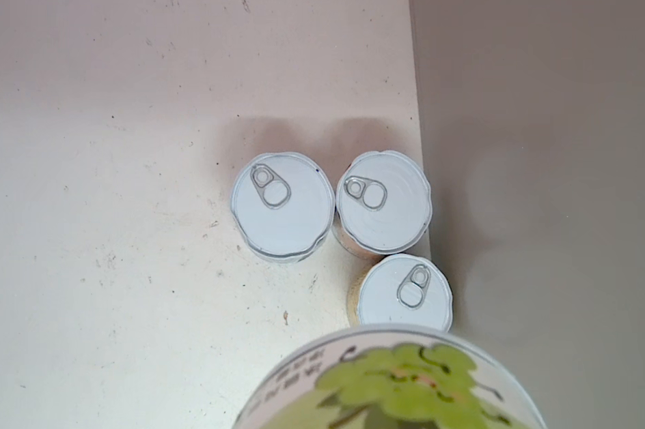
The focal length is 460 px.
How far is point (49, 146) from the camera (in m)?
0.36
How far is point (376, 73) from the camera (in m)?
0.42
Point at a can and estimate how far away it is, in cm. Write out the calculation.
Location: (281, 197)
Endpoints: (282, 153), (282, 262)
Apparent size = 262 − 153 = 109 px
Actual size ≈ 7.5 cm
Distance from the camera = focal length × actual size / apparent size = 460 × 7.5 / 109 = 31.7 cm
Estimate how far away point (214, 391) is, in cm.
37.1
